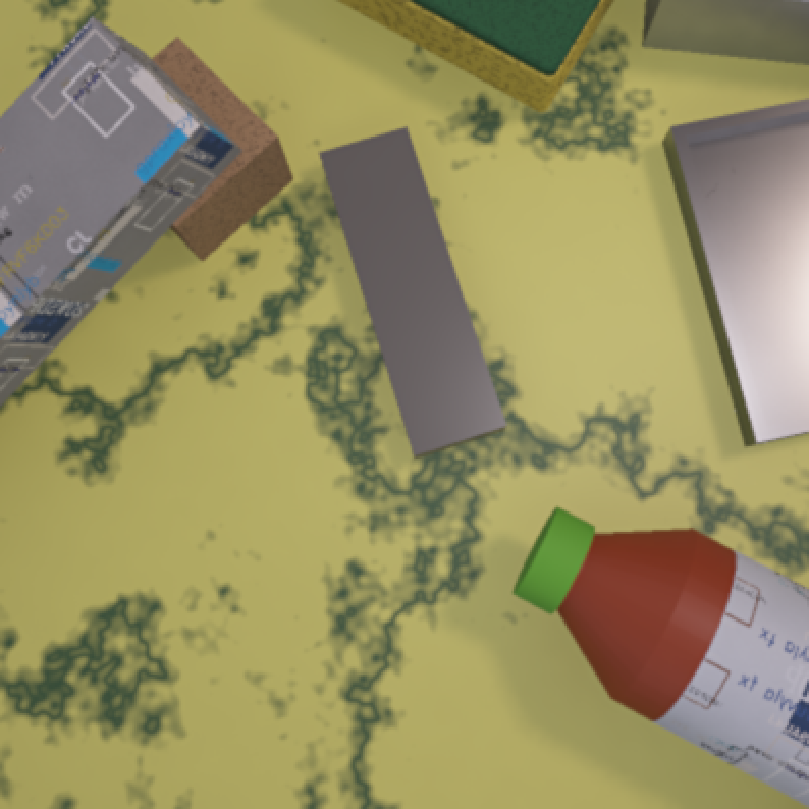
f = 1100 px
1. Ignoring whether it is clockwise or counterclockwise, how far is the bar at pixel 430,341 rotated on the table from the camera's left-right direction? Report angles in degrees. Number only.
73
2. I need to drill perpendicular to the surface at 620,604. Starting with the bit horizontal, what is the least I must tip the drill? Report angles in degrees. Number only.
58
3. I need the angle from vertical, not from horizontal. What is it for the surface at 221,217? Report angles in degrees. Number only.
0
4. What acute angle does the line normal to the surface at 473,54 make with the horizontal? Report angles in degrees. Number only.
0
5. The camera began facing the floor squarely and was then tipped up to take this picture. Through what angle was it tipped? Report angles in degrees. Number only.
8
